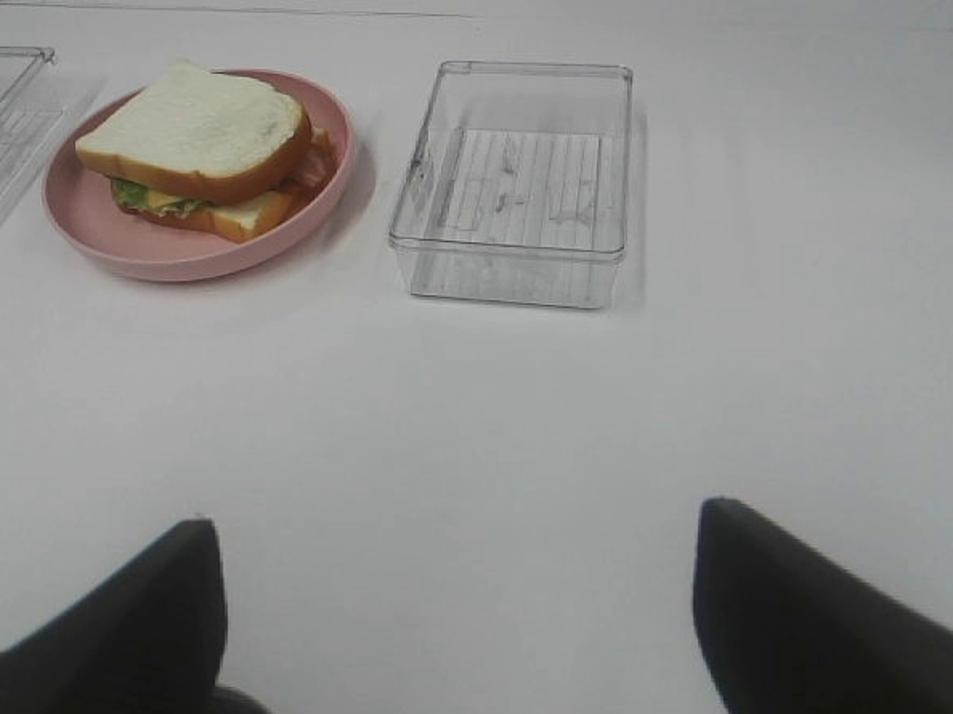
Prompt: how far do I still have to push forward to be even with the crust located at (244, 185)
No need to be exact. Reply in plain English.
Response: About 394 mm, forward only.

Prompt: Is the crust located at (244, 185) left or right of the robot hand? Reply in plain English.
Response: That's left.

